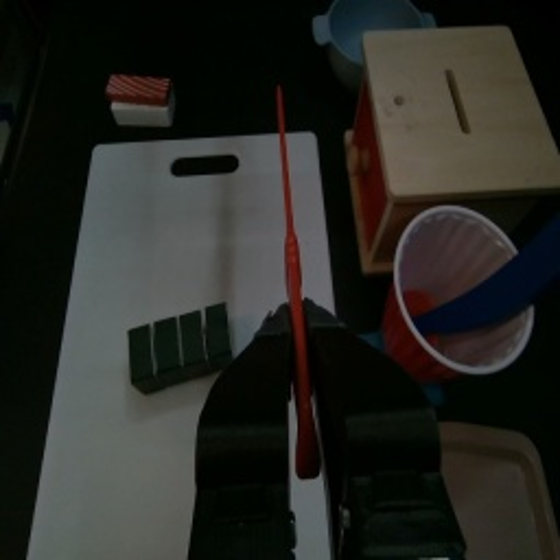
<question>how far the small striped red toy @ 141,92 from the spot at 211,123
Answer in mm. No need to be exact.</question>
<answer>Approx. 88 mm.</answer>
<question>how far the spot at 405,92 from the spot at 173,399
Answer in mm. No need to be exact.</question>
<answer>Approx. 305 mm.</answer>
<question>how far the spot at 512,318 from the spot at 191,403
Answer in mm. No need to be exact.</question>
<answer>Approx. 275 mm.</answer>
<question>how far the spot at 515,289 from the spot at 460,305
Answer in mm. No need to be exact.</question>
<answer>Approx. 42 mm.</answer>
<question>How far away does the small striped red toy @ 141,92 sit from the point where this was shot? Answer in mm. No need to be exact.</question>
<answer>Approx. 419 mm.</answer>
